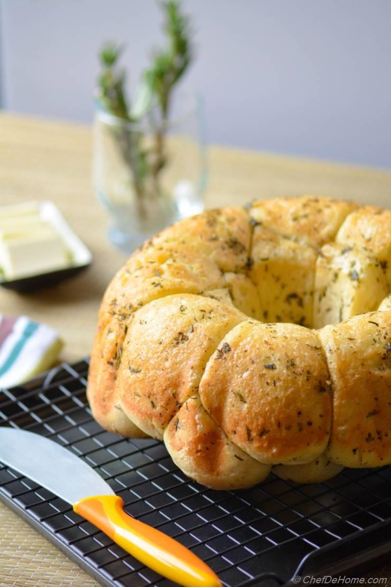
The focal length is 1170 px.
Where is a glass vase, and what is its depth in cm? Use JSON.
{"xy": [149, 170], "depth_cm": 80.0}
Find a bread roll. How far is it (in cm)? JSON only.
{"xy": [271, 392], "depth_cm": 49.0}
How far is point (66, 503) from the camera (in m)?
0.531
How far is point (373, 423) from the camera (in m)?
0.492
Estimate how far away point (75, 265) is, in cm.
75.2
